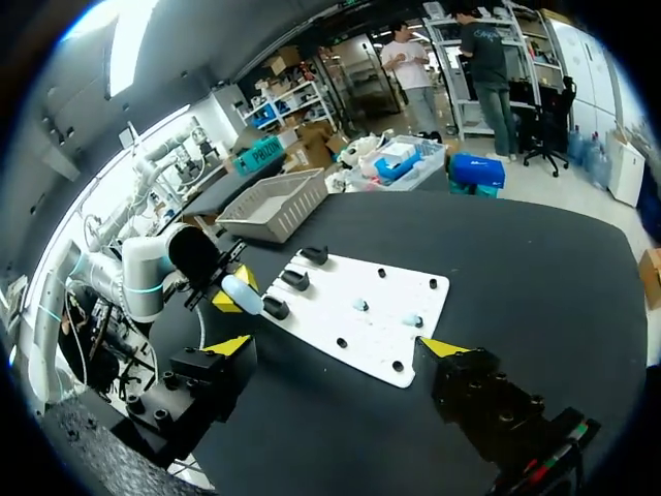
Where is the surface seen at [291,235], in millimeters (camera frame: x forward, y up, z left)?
(531, 61, 107)

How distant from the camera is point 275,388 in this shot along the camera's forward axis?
26.4cm

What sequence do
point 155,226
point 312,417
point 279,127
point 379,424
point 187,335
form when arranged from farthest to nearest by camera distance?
point 279,127, point 155,226, point 187,335, point 312,417, point 379,424

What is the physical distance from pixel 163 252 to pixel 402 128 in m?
3.973

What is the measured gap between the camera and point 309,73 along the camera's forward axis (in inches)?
97.16

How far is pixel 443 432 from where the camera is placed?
0.152 meters

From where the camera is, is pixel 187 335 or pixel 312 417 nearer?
pixel 312 417

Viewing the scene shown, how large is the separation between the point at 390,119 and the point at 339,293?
16.278 ft

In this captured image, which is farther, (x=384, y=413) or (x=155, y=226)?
(x=155, y=226)

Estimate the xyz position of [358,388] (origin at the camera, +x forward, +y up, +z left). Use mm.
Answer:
(228, -154, -29)

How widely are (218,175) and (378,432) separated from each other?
4.297 m

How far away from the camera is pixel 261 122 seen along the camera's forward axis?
379.6 cm

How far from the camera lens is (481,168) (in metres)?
0.960

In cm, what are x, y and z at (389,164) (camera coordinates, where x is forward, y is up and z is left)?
(78.9, 37.6, -21.8)

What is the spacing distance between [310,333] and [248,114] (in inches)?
210.33

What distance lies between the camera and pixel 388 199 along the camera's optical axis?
1.567 feet

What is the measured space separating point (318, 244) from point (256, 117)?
505.9 centimetres

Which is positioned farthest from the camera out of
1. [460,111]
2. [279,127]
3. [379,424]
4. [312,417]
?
[279,127]

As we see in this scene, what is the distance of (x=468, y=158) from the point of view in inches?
42.00

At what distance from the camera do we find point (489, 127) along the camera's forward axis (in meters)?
1.951

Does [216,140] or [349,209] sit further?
[216,140]

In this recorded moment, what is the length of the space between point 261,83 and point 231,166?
199.3 centimetres

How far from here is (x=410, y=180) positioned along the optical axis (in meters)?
0.660
